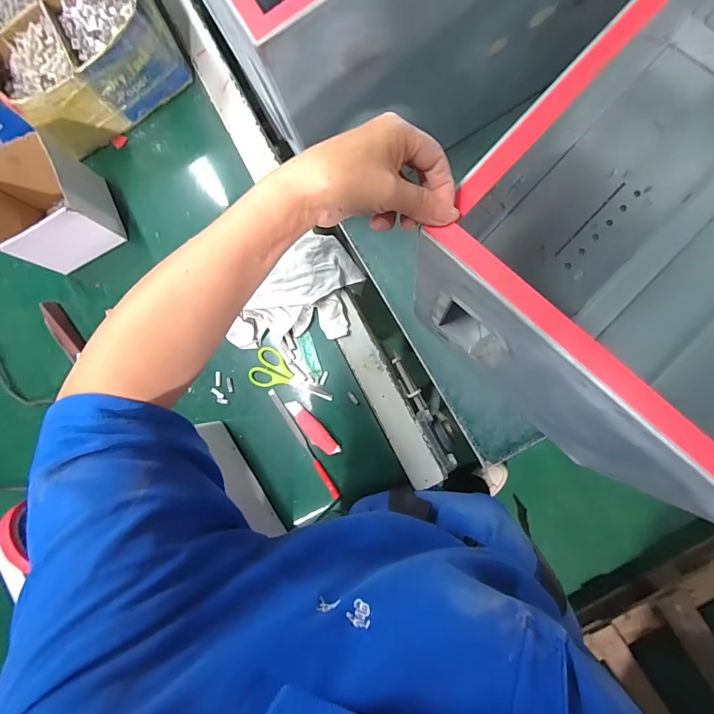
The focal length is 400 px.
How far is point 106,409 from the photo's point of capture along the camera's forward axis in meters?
0.238

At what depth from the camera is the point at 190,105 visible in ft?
2.204

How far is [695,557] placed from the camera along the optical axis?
3.373 feet

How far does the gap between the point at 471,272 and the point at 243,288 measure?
0.153 metres

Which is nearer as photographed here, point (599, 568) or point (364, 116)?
point (364, 116)

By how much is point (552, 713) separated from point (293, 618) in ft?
0.474

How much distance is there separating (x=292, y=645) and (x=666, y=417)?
0.828 feet

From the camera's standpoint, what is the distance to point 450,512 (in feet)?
1.530

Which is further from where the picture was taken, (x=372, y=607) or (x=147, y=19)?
(x=147, y=19)

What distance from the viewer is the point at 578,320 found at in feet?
1.784

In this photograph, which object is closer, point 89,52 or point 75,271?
point 89,52

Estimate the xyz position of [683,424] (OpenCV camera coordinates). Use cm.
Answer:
(19.8, 4.1, 24.1)

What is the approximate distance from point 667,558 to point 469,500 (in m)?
0.979

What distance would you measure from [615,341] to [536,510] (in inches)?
36.68

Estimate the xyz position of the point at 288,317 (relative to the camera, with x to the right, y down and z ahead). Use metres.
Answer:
(-0.100, -0.057, 0.575)

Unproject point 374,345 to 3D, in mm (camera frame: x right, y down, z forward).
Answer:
(26, -17, 570)

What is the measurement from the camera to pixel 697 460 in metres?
0.239

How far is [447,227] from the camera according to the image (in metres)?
0.265

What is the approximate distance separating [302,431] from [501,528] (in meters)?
0.288

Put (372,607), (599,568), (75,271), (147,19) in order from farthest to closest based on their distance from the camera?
(599,568) > (75,271) > (147,19) > (372,607)

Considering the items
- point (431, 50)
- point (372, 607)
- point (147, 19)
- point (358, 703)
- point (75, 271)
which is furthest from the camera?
point (75, 271)

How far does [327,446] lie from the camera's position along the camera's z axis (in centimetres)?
56.4

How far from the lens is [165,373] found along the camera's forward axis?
0.251 meters
